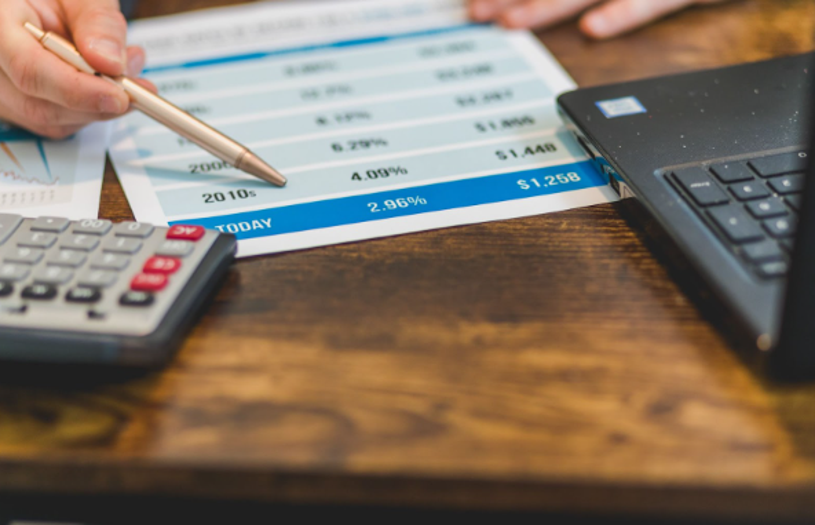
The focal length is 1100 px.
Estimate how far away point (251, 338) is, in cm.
40.2
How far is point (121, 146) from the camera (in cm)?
52.3
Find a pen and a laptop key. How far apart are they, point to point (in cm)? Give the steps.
Pen: pixel (168, 113), depth: about 49.5 cm
Laptop key: pixel (735, 223), depth: about 40.2 cm
Offset across the image: about 23.3 cm
Depth offset = 49.5 - 40.2 = 9.3 cm
Distance = sqrt(offset across the image^2 + depth offset^2) = sqrt(23.3^2 + 9.3^2) = 25.1 cm
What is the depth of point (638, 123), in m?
0.47
